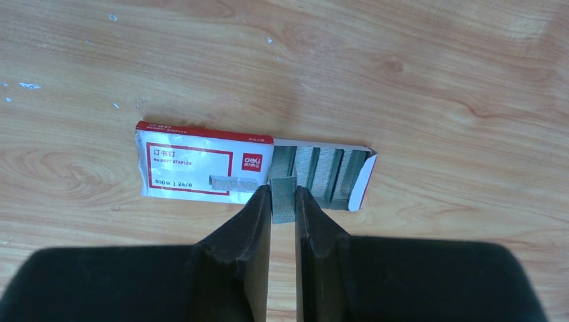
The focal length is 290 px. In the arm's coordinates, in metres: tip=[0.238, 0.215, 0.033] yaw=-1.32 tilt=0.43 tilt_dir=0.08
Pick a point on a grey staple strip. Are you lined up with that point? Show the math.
Grey staple strip: at (228, 184)
Spot straight below the gripper: (269, 181)
Offset right in the picture ≈ -0.022 m
Offset up in the picture ≈ 0.003 m
Picture right, in the arm's axes = (cos(yaw), sin(yaw)) = (cos(-1.32), sin(-1.32)) = (0.248, -0.969)
Picture up, in the arm's axes = (-sin(yaw), cos(yaw)) = (0.969, 0.248)
Move = offset right × picture right + offset up × picture up = -0.022 × (0.248, -0.969) + 0.003 × (0.969, 0.248) = (-0.003, 0.022) m
Goal = tip + move = (0.238, 0.215) + (-0.003, 0.022) = (0.235, 0.237) m
Distance to move = √((-0.003)² + 0.022²) = 0.022 m
Lined up (within 0.02 m)? 0.022 ≥ 0.02, so no
